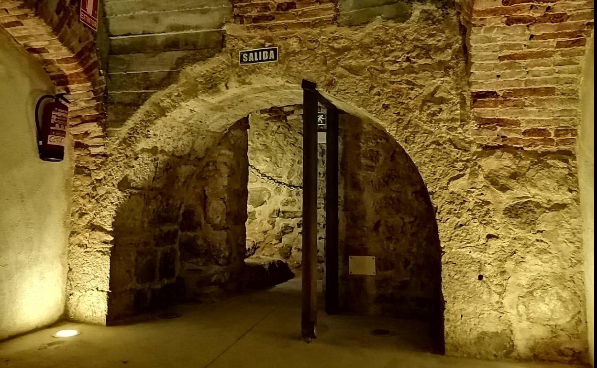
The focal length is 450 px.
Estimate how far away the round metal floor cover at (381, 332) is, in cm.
297.9
